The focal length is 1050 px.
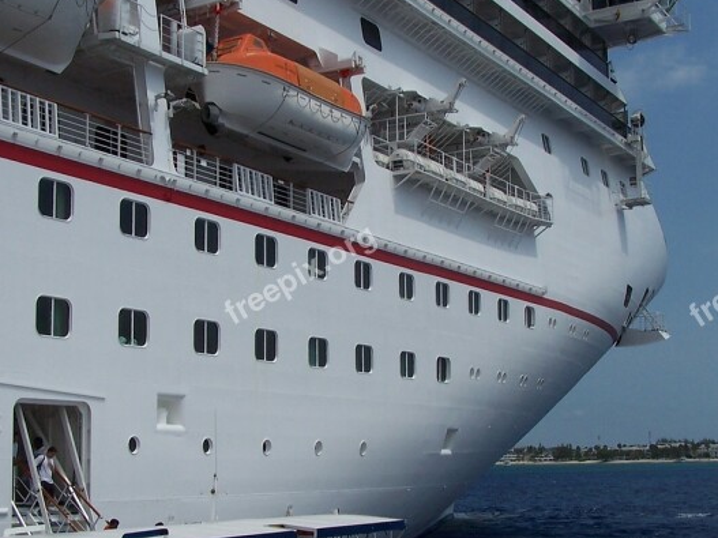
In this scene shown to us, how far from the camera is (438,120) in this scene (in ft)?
71.9

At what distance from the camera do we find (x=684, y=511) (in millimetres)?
47545

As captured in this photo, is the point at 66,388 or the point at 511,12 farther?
the point at 511,12

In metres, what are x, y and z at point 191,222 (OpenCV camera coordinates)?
(-2.42, -0.67, 15.20)

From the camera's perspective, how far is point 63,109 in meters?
15.6

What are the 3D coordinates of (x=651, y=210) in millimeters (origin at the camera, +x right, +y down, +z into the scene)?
(8723, -1733, 31707)

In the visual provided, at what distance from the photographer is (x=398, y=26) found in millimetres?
21715

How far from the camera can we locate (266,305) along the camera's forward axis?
16264mm

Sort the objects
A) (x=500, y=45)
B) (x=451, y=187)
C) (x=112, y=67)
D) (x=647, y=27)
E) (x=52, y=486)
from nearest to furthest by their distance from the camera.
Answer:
1. (x=52, y=486)
2. (x=112, y=67)
3. (x=451, y=187)
4. (x=500, y=45)
5. (x=647, y=27)

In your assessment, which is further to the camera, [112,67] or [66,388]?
[112,67]

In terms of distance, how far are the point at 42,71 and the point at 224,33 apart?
147 inches

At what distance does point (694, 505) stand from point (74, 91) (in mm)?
44784

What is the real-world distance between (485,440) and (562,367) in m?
3.73

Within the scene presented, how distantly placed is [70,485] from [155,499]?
1.35 m

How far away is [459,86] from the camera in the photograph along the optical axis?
21.5m

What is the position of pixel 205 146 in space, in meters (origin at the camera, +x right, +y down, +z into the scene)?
(-2.61, -2.07, 17.93)

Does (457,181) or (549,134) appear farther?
(549,134)

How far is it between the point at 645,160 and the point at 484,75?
8622 mm

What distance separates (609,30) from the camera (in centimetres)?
3133

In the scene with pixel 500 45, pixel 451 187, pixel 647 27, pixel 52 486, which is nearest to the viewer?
pixel 52 486

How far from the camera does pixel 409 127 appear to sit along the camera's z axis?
2226 centimetres

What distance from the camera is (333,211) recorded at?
18.7 metres

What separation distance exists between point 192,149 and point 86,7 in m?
2.88
